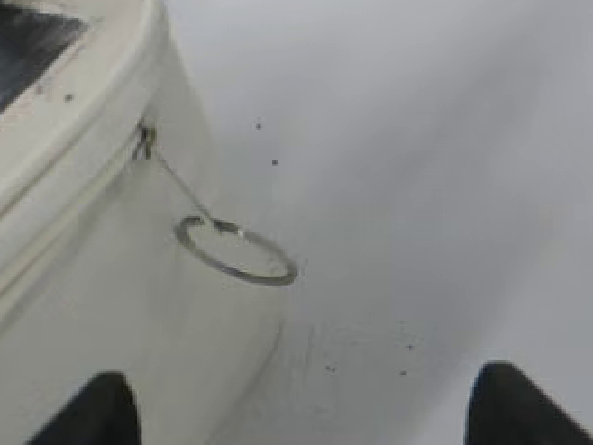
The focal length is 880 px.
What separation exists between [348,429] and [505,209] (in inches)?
3.00

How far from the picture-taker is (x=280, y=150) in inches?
10.80

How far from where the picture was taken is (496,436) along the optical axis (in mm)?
102

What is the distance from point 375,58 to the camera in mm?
286

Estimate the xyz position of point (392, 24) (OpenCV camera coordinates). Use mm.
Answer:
(31, -65, 293)

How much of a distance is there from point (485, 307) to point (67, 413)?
14.9 cm

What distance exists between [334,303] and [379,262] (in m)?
0.017

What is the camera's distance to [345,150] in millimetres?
268

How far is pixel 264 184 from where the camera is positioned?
268 mm

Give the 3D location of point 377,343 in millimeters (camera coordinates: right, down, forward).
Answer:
(22, 32, 234)

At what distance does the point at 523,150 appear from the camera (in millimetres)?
256

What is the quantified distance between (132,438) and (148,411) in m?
0.111

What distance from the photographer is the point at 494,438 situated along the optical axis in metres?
0.103

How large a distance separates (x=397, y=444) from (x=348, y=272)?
0.169 feet

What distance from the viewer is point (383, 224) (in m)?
0.251

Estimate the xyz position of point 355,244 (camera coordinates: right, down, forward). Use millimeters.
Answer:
(17, 6, 250)

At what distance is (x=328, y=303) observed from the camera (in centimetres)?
24.3

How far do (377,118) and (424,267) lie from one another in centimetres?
5.5
